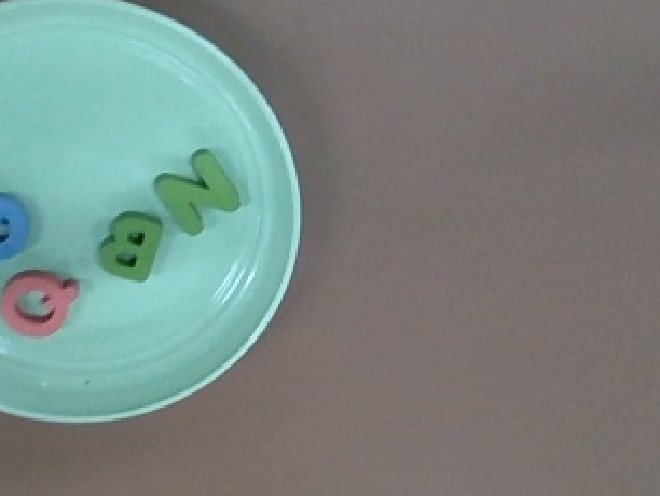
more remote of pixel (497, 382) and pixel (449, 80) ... Pixel (497, 382).
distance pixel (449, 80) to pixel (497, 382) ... 0.17 m.
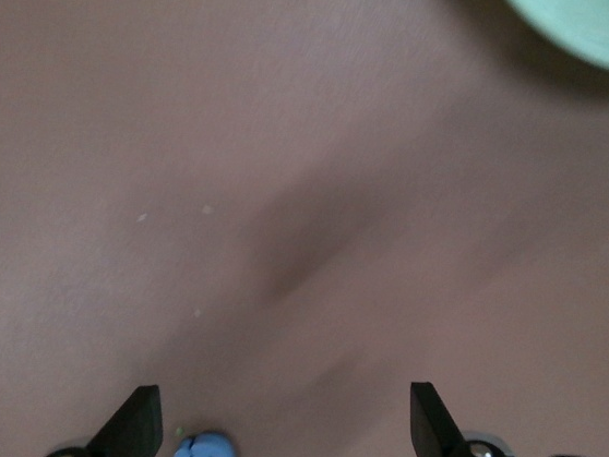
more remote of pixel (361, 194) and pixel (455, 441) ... Pixel (361, 194).
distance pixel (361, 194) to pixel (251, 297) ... 0.07 m.
